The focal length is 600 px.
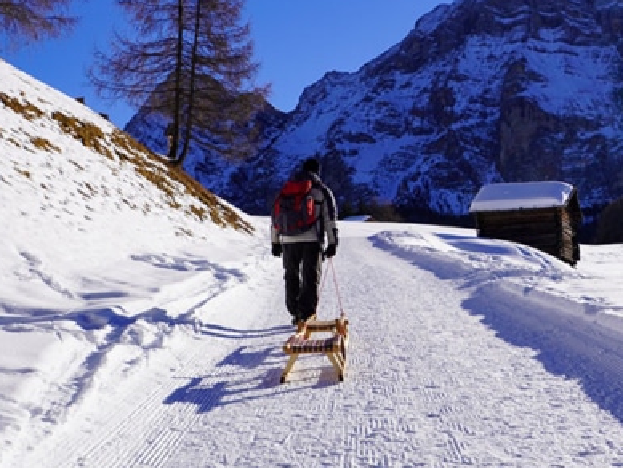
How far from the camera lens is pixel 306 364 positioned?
5.47 meters

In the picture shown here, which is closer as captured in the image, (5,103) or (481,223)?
(5,103)

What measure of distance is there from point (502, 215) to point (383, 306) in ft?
62.0

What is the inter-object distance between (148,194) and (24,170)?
4518mm

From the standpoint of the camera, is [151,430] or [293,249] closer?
[151,430]

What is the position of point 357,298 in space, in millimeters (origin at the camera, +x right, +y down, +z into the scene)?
(749, 1011, 9312)

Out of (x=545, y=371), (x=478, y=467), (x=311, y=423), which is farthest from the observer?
(x=545, y=371)

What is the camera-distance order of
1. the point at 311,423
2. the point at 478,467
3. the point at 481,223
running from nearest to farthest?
the point at 478,467 < the point at 311,423 < the point at 481,223

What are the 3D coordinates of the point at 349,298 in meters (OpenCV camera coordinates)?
(0.63, 1.01, 9.33)

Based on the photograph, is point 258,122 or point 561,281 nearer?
point 561,281

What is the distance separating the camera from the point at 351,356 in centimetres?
563

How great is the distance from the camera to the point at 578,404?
3.83 meters

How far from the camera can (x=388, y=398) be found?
14.1 feet

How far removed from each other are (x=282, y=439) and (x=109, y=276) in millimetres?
6033

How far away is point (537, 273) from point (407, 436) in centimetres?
791

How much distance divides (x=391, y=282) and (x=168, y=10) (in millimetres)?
15236

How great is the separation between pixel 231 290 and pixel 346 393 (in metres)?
5.17

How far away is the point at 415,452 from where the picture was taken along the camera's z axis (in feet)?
10.7

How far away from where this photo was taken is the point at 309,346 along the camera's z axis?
16.3 ft

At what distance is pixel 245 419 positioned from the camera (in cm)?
408

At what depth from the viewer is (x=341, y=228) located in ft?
132

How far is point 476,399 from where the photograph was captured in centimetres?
409

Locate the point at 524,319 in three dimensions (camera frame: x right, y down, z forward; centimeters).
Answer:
(254, 102, 687)
